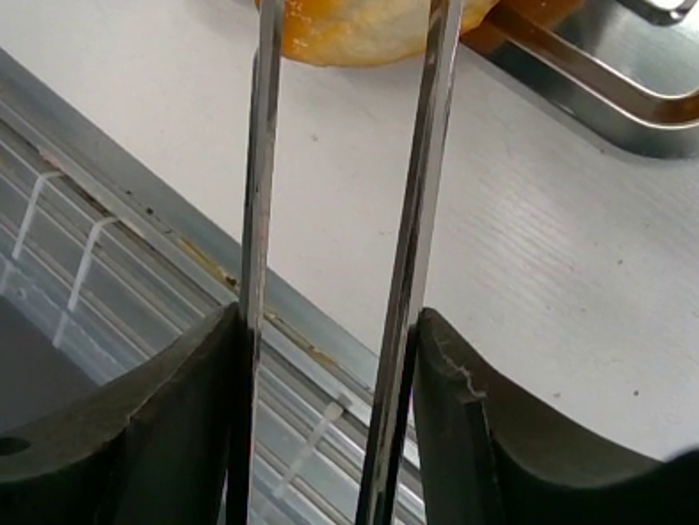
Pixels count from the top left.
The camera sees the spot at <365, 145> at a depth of 12.1 in.
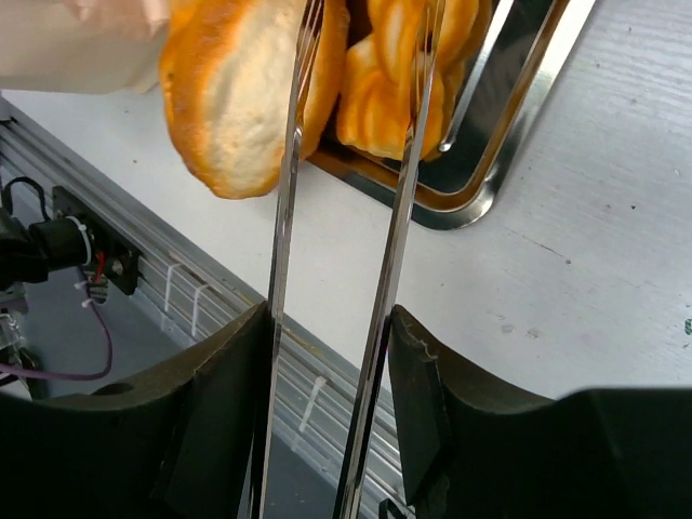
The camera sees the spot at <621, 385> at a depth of 9.0 in.
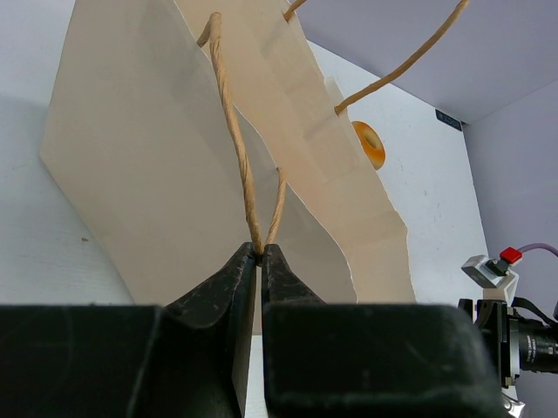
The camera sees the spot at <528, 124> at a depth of 33.1 in.
